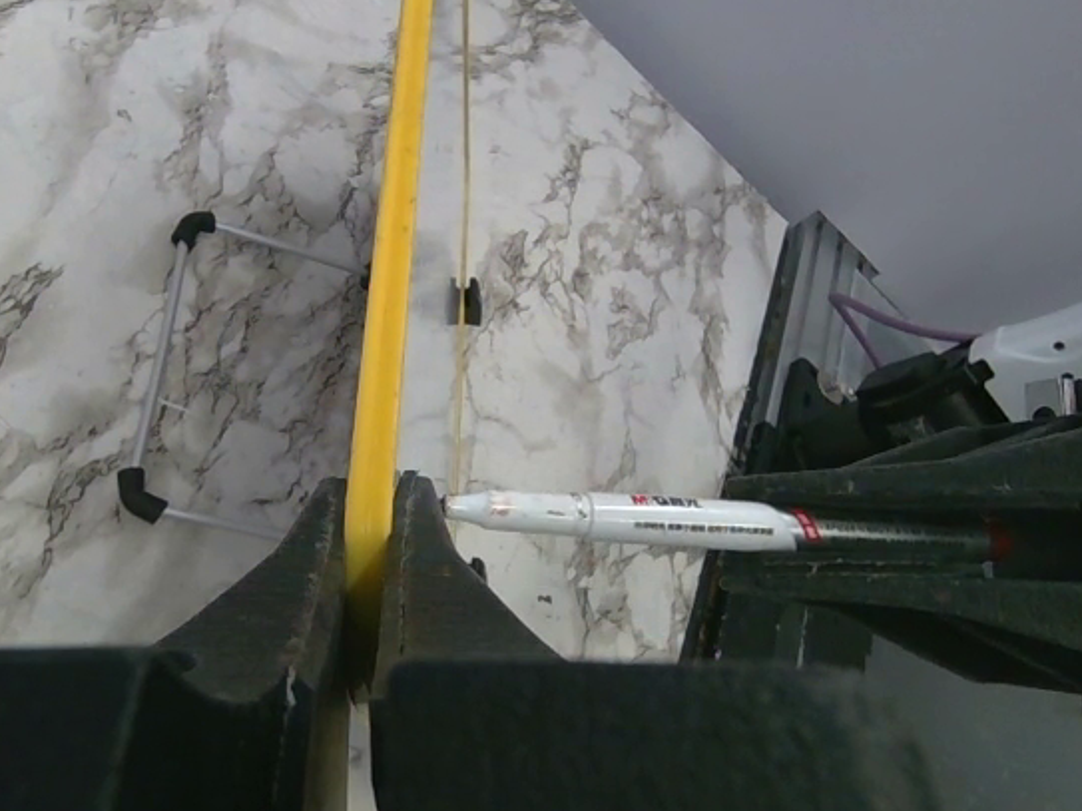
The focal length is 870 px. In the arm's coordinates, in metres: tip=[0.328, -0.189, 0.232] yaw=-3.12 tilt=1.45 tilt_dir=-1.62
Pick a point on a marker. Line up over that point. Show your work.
Marker: pixel (620, 519)
Where the gripper would land: (91, 721)
Error right in the picture ≈ 0.052 m
Error up in the picture ≈ 0.005 m
Picture right, in the arm's axes = (cos(yaw), sin(yaw)) = (cos(-3.12), sin(-3.12)) = (-1.000, -0.022)
Picture up, in the arm's axes = (-sin(yaw), cos(yaw)) = (0.022, -1.000)
Move = error right · picture right + error up · picture up = 0.052 · (-1.000, -0.022) + 0.005 · (0.022, -1.000) = (-0.052, -0.006) m
Goal = tip + move = (0.328, -0.189) + (-0.052, -0.006) = (0.276, -0.195) m
Distance to move = √((-0.052)² + (-0.006)²) = 0.052 m
Lined up to begin with (within 0.02 m)? 0.052 ≥ 0.02, so no
